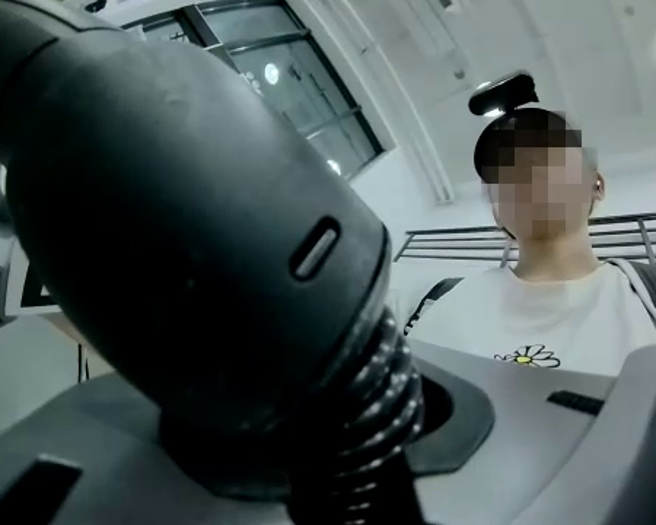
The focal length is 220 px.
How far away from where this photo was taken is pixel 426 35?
6.913 ft

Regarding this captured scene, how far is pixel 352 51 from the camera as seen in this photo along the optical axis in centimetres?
265.3

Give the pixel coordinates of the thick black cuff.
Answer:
(171, 236)

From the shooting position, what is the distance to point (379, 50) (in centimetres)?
243.7

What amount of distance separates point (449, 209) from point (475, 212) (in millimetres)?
538

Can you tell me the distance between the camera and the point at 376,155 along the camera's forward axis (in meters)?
3.621

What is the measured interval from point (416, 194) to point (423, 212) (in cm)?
36.6

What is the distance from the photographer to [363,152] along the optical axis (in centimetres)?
351.6

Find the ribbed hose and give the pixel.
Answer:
[368,439]

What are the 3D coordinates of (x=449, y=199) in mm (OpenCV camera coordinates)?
(2253, -1111, 3624)

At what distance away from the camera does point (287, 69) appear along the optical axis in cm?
261.2

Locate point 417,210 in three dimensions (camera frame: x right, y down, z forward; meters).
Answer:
(1.639, -0.910, 3.753)

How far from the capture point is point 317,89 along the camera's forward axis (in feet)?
9.570

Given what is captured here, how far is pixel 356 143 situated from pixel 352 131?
0.722ft

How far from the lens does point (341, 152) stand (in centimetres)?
325.9

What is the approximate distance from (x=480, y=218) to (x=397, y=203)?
4.367 ft
